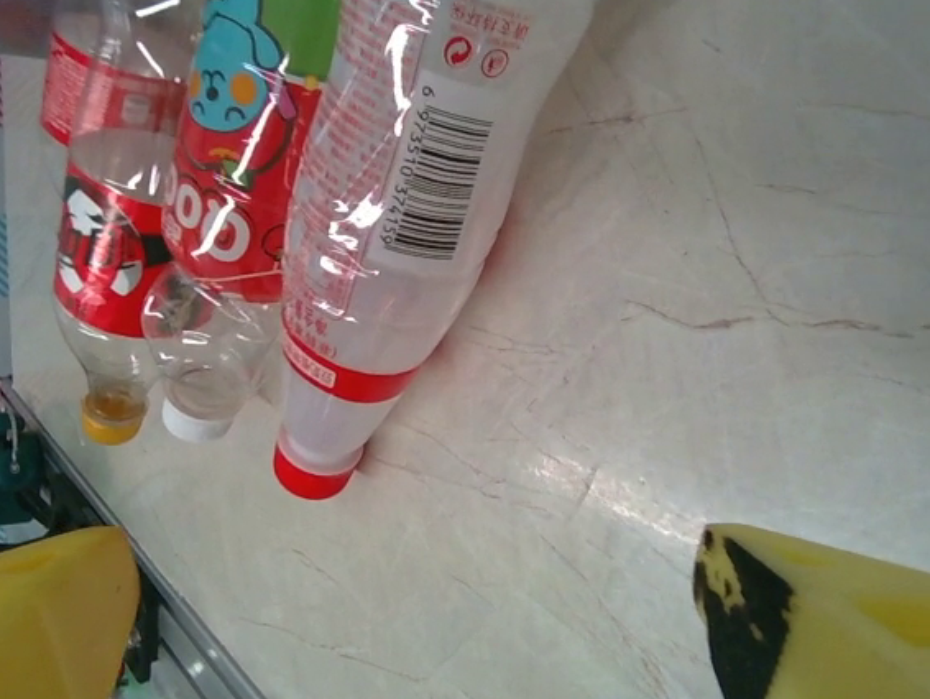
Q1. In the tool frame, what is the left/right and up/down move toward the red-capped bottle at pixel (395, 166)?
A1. left by 4 mm, up by 39 mm

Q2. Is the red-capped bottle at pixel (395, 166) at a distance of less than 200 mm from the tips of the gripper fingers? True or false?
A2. true

